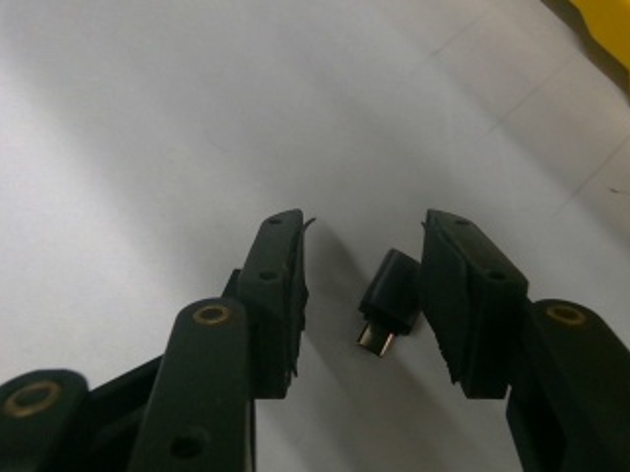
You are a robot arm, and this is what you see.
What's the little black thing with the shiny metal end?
It looks like a small plug or adapter with a metal connector tip.
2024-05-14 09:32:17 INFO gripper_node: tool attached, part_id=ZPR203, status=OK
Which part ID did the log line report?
ZPR203
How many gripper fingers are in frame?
Two
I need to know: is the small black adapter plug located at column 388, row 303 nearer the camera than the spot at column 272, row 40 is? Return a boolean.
True
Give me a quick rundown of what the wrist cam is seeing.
A black two-fingered gripper is open over a pale, smooth surface, with a small dark connector lying between the jaws, close to the right one. Part of something yellow shows in the top right corner, and there are faint thin lines on the surface near it.
